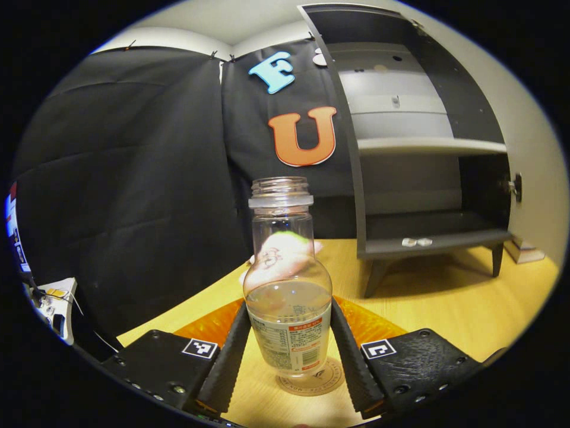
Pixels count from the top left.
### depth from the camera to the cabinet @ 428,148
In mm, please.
216 millimeters

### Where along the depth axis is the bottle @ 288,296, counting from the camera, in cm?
9.4 centimeters

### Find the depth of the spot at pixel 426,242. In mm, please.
276 millimeters

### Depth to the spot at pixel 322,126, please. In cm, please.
64.7 centimeters

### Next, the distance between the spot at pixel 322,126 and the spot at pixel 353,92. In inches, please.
8.4 inches

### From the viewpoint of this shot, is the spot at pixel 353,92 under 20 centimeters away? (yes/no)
no

